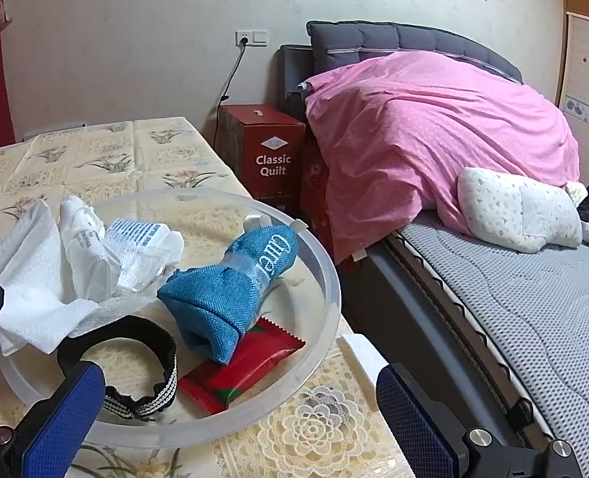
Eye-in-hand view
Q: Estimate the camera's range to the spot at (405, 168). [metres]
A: About 0.941 m.
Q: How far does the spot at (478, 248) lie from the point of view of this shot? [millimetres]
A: That's 930 mm.
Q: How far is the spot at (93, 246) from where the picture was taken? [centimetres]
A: Looks like 17.3 cm.
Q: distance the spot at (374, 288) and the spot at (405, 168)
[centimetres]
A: That's roughly 37.0 cm.
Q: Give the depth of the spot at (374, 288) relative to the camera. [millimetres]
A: It's 1012 mm away.
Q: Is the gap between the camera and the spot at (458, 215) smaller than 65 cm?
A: No
